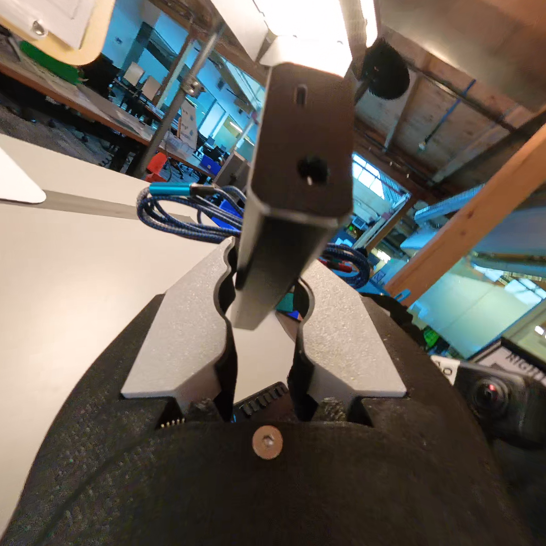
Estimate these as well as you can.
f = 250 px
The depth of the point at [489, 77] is 5.4 ft.
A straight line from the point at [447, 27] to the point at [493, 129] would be 6.7 ft long.
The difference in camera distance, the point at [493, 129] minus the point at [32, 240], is 9.4 ft.
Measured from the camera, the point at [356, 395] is 0.2 ft away.
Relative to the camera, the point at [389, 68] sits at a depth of 4.3 ft.
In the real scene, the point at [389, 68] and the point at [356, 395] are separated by 5.8 ft, point to point.
